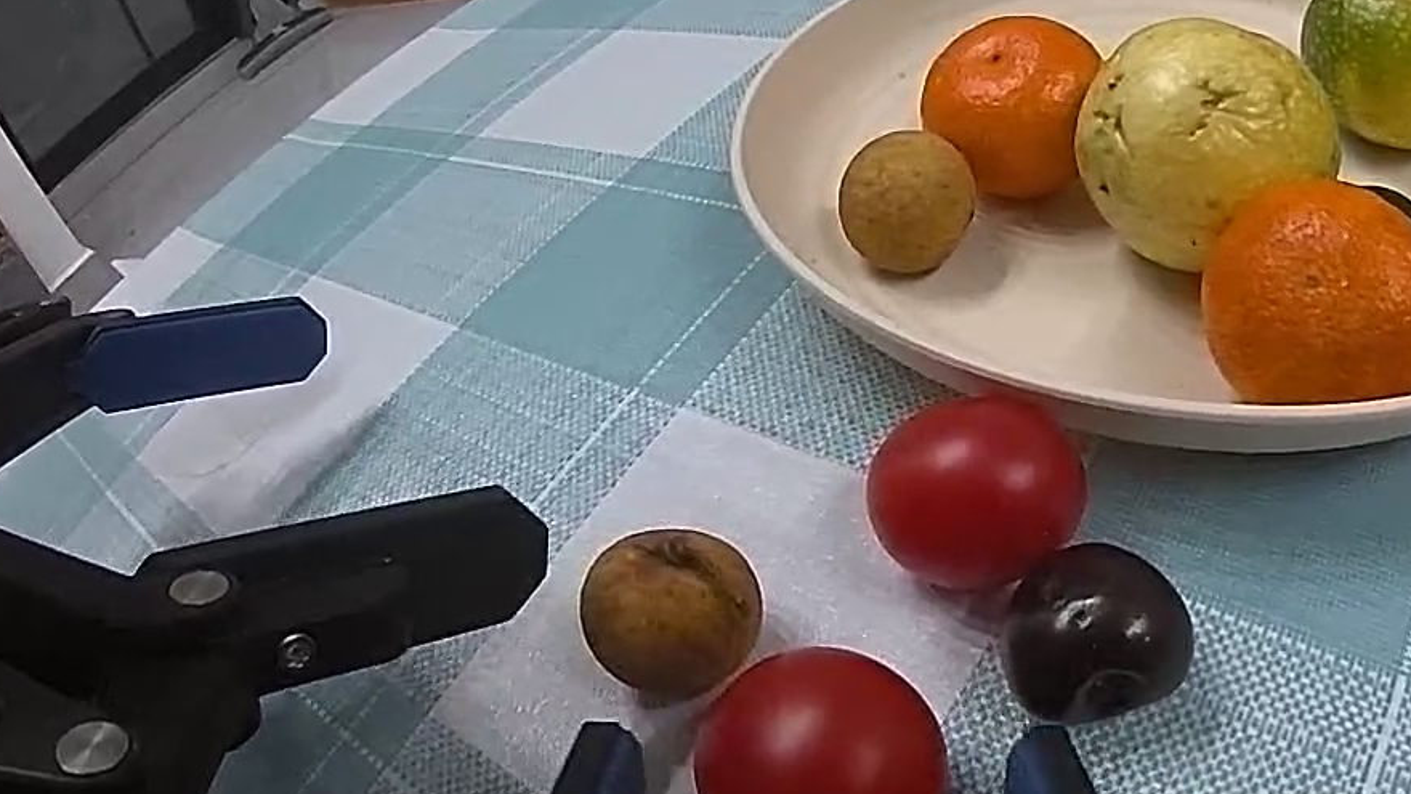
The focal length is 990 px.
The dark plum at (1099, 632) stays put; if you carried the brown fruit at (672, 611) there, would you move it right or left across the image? right
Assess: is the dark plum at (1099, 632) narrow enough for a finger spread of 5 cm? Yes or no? yes
